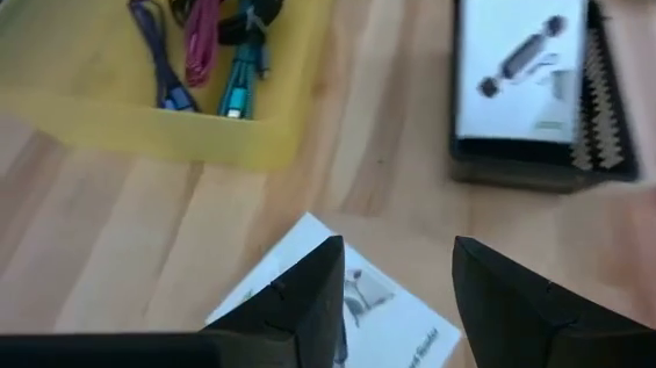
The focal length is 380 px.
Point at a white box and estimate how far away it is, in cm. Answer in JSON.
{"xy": [523, 20], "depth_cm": 24.5}
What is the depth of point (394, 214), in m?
0.25
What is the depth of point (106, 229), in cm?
23.5
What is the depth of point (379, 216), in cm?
25.1
